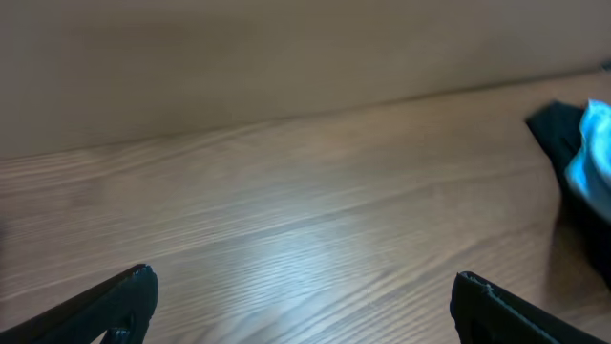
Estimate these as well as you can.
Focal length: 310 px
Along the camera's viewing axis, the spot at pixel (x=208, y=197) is 41.0 cm out.
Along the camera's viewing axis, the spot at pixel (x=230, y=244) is 39.0 cm out.
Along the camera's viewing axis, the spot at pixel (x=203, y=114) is 40.9 cm out.
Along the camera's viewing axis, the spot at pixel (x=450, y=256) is 43.6 cm out.
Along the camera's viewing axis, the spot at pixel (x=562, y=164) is 53.1 cm out.
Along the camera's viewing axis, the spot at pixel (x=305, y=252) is 40.2 cm out.
